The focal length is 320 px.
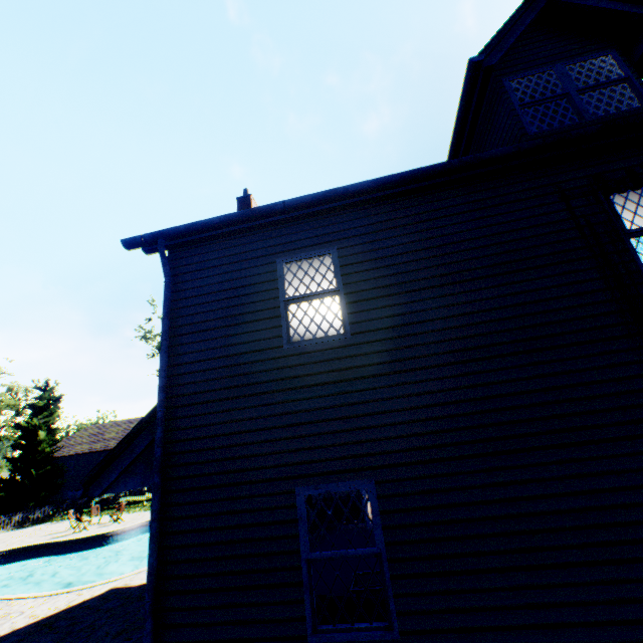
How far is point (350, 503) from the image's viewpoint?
42.4 ft

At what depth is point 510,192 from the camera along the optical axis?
506 centimetres

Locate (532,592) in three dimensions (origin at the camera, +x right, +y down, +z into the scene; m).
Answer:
(2.27, 2.90, 3.45)

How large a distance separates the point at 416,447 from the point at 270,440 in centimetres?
197

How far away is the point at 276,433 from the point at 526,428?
3.22 meters

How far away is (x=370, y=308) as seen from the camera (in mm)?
4867

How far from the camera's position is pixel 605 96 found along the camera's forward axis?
6.25 meters

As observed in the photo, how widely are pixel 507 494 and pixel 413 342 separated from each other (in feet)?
6.92

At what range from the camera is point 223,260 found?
5.69 metres

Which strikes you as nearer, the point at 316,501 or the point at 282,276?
the point at 282,276

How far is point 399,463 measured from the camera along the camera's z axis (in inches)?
161

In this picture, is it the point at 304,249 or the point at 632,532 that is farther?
the point at 304,249

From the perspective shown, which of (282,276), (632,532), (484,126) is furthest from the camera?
(484,126)

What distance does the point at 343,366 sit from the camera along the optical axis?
466 cm

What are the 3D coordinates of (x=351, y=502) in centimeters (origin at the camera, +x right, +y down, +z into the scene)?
(119, 729, 1292)

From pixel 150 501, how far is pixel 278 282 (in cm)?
3506

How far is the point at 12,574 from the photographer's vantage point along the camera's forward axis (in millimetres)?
16422

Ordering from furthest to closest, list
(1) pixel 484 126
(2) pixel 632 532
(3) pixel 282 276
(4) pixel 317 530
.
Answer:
1. (4) pixel 317 530
2. (1) pixel 484 126
3. (3) pixel 282 276
4. (2) pixel 632 532

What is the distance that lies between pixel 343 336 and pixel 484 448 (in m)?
2.32

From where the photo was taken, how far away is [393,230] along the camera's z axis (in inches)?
206

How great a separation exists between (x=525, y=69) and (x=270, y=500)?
8.64 metres

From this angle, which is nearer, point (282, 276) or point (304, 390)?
point (304, 390)

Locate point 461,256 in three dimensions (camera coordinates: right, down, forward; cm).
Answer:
(212, -98, 487)
